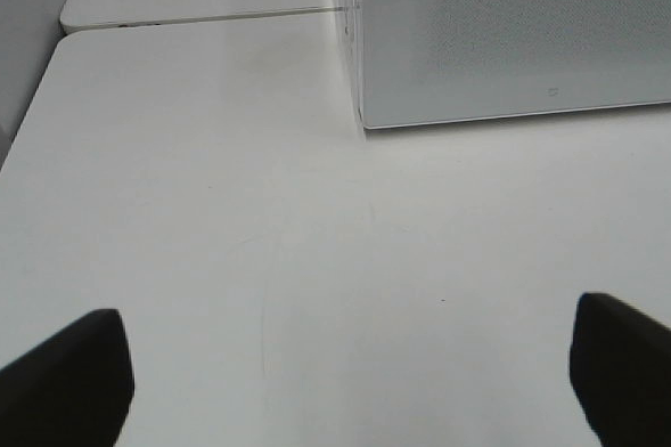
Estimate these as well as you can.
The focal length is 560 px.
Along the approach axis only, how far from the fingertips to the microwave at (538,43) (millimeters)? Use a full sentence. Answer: The forward offset of the microwave at (538,43) from the gripper's fingertips along the approach axis is 395 millimeters.
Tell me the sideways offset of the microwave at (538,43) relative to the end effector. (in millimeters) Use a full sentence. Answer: Taken left-right from the claw, the microwave at (538,43) is located 163 millimeters to the right.
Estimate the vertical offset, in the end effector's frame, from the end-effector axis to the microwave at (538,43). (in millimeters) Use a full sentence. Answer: In the wrist camera image, the vertical offset of the microwave at (538,43) from the gripper's pointing line is 40 millimeters up.
